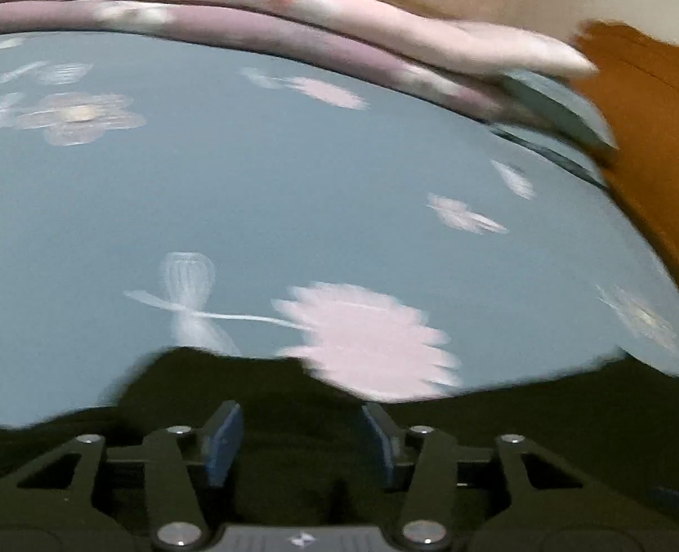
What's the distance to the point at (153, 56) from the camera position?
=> about 0.695 m
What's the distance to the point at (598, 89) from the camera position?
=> about 1.191 m
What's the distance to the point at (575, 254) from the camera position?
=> about 0.625 m
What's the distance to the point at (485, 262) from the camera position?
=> about 0.488 m
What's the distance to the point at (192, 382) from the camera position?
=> about 0.225 m
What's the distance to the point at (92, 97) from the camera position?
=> about 0.495 m
